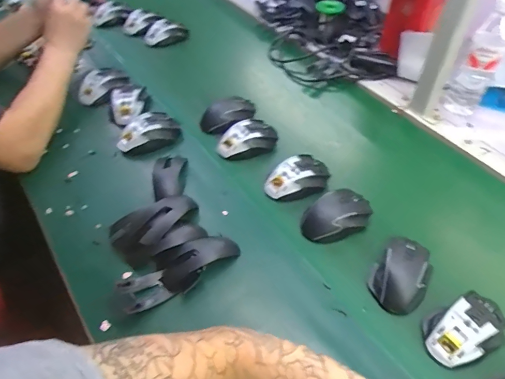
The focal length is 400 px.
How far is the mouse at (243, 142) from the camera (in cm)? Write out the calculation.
Edges: (216, 151), (277, 132)
Real size ~ 12.3 cm
Size in the image = sqrt((277 - 216)**2 + (151 - 132)**2) = 64 px
Distance from the camera = focal length * real size / size in the image = 400 * 12.3 / 64 = 76.9 cm
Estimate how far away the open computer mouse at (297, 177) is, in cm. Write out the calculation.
Edges: (263, 189), (327, 168)
Real size ~ 11.8 cm
Size in the image = sqrt((327 - 263)**2 + (189 - 168)**2) = 67 px
Distance from the camera = focal length * real size / size in the image = 400 * 11.8 / 67 = 70.4 cm
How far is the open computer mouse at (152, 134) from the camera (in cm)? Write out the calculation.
Edges: (116, 146), (178, 122)
Real size ~ 12.6 cm
Size in the image = sqrt((178 - 116)**2 + (146 - 122)**2) = 66 px
Distance from the camera = focal length * real size / size in the image = 400 * 12.6 / 66 = 76.4 cm
